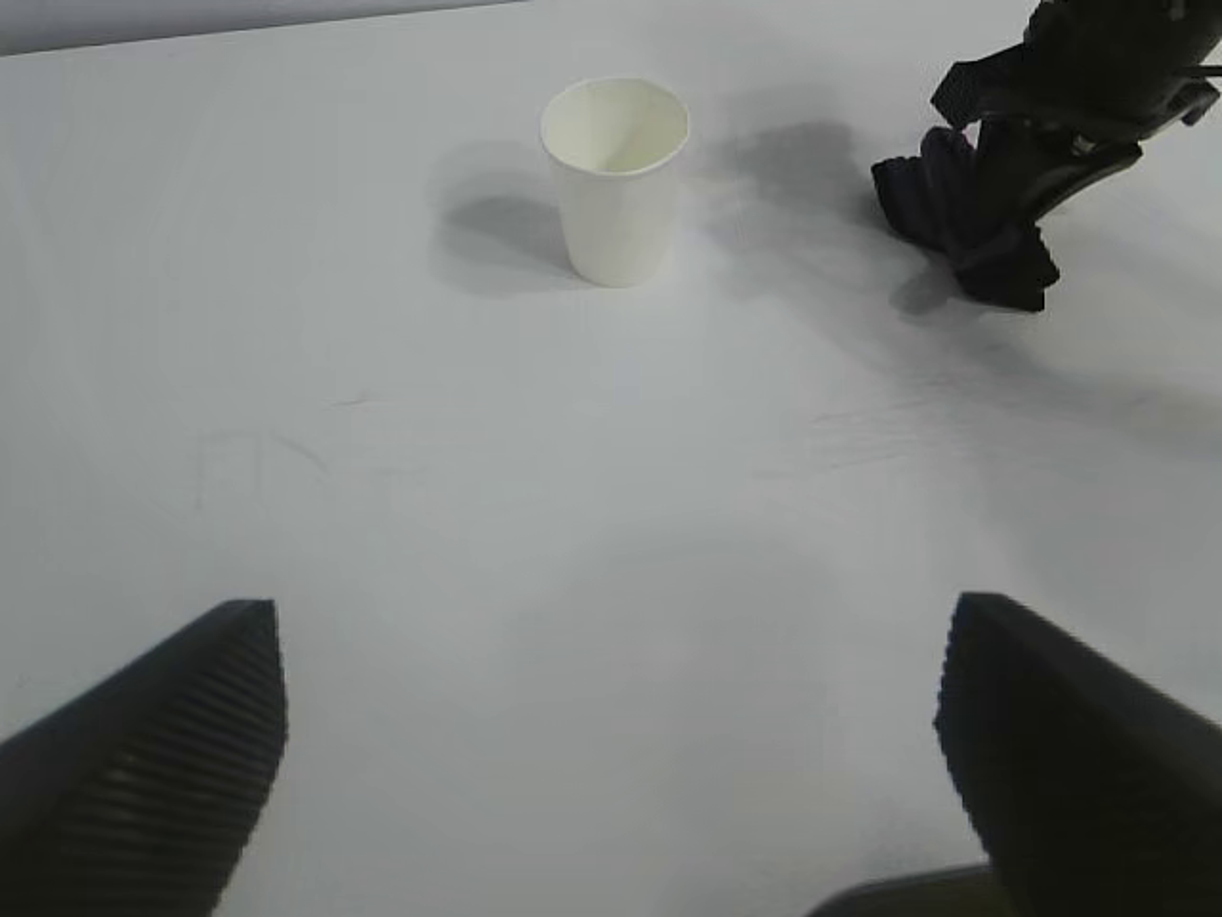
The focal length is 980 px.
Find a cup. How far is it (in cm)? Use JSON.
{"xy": [617, 132], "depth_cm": 49.6}
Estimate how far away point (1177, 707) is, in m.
0.09
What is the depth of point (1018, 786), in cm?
10.6
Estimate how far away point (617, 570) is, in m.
0.41
